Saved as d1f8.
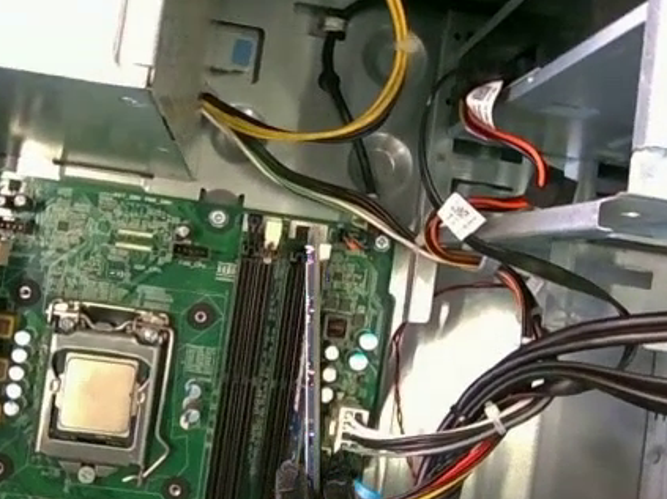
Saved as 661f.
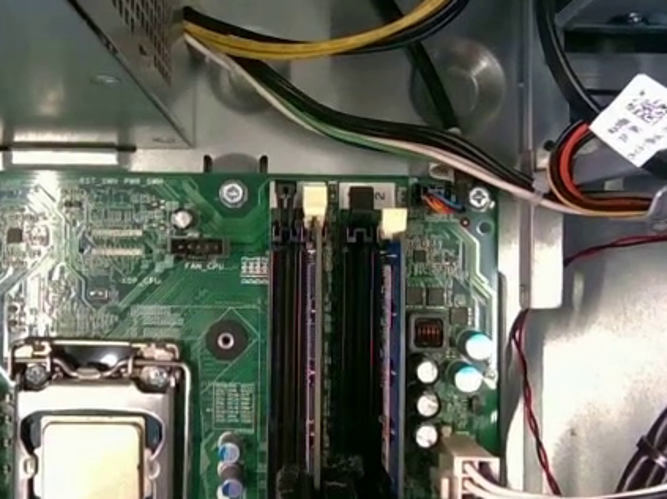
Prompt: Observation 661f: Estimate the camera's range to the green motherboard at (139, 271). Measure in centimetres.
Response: 18.1 centimetres

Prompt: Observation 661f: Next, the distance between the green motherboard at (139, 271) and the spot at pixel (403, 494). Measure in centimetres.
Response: 9.8 centimetres

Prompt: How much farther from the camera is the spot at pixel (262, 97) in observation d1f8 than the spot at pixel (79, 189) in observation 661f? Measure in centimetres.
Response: 10.4 centimetres

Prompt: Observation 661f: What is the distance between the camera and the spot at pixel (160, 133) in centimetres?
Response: 16.8 centimetres

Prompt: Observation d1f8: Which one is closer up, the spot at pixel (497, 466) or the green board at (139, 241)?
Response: the green board at (139, 241)

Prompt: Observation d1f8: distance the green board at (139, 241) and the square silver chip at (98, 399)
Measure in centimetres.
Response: 6.8 centimetres

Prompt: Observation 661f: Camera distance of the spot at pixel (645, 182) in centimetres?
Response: 17.6 centimetres

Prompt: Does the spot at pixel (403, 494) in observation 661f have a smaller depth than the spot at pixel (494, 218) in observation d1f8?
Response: yes

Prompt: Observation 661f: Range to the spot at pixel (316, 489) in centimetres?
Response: 15.6 centimetres

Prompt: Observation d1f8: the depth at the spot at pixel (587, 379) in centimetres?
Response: 21.3 centimetres

